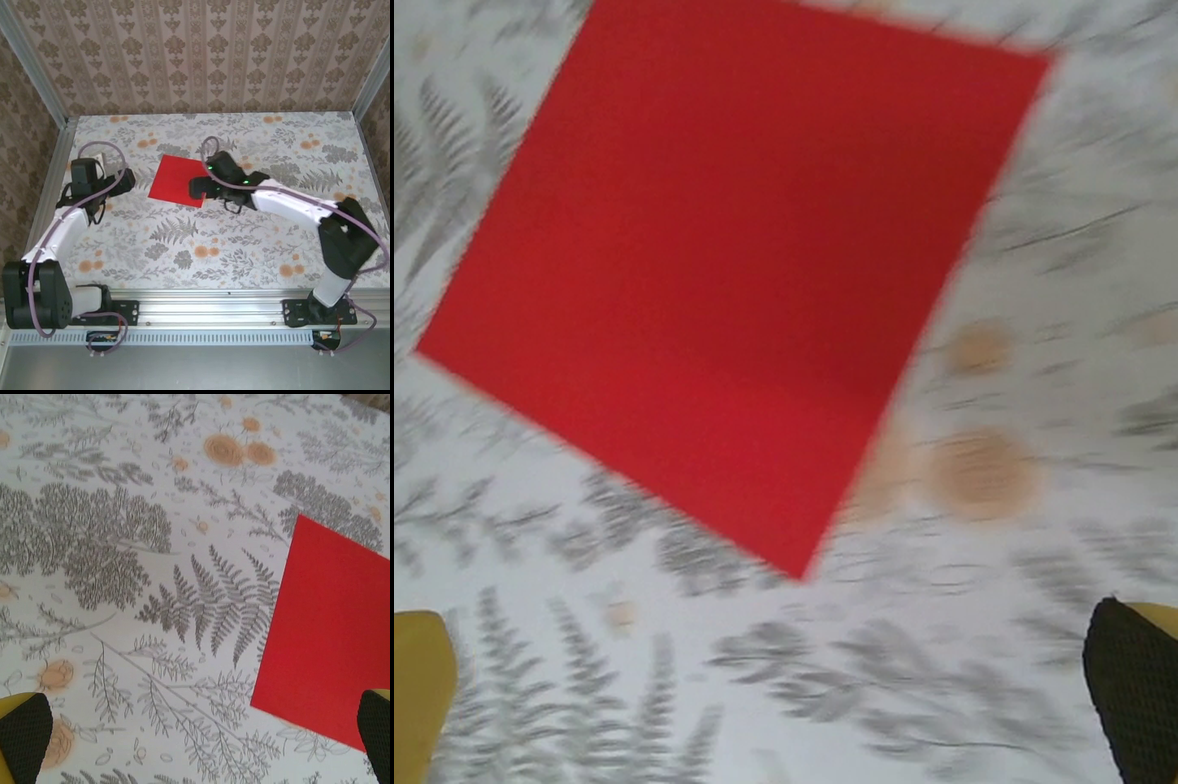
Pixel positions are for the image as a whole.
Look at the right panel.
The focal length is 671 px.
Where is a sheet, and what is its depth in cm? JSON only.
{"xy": [727, 266], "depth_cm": 23.9}
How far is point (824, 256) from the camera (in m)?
0.228
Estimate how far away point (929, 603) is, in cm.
19.7
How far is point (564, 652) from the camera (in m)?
0.231
